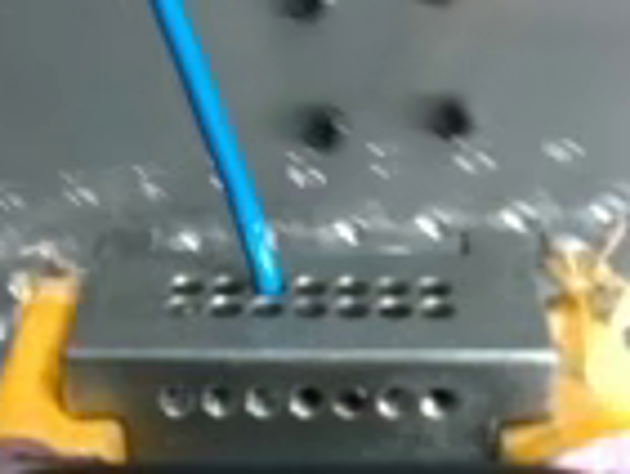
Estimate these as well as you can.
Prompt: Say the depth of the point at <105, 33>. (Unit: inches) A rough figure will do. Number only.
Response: 13

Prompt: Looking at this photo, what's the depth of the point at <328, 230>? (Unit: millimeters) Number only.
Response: 338

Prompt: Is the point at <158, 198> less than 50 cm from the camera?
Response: yep

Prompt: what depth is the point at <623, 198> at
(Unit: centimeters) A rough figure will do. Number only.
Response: 31

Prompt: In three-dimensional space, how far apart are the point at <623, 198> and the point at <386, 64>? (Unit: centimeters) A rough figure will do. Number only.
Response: 6

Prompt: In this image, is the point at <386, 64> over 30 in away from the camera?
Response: nope

